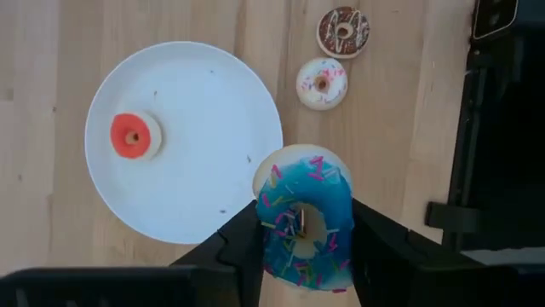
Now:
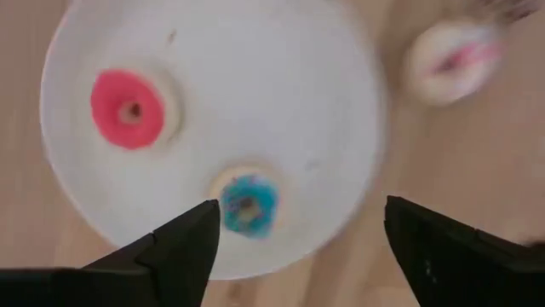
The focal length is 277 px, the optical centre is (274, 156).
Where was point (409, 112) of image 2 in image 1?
[308, 119]
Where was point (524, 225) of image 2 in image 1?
[422, 193]
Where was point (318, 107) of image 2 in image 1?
[244, 122]
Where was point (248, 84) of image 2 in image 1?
[200, 114]
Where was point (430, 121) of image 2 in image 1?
[325, 123]
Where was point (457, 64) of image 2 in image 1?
[324, 84]
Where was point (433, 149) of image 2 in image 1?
[332, 142]
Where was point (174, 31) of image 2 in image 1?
[156, 90]
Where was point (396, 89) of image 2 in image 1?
[296, 105]
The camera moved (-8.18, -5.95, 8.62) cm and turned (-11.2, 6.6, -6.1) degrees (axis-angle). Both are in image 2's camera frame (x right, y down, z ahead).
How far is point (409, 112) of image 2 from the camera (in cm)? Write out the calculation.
Same point in image 1: (308, 119)
Lens distortion: small
With the camera's turn undone = (308, 119) rotated by (11.2, -6.6, 6.1) degrees = (284, 65)
Parallax in x = 284 - 409 = -125 px
Pixels from centre = 284 - 274 = 10 px
Depth = (focal length · move right - pixels from centre · move ahead) / parallax = (277 · (-8.18) - 10 · 8.62) / (-125) = (-2265.86 - 86.2) / (-125) = -2352.06 / (-125) = 18.8 cm
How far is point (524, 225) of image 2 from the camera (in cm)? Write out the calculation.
Same point in image 1: (422, 193)
Lens distortion: small
With the camera's turn undone = (422, 193) rotated by (11.2, -6.6, 6.1) degrees = (380, 151)
Parallax in x = 380 - 524 = -144 px
Pixels from centre = 380 - 274 = 106 px
Depth = (focal length · move right - pixels from centre · move ahead) / parallax = (277 · (-8.18) - 106 · 8.62) / (-144) = (-2265.86 - 913.72) / (-144) = -3179.58 / (-144) = 22.1 cm
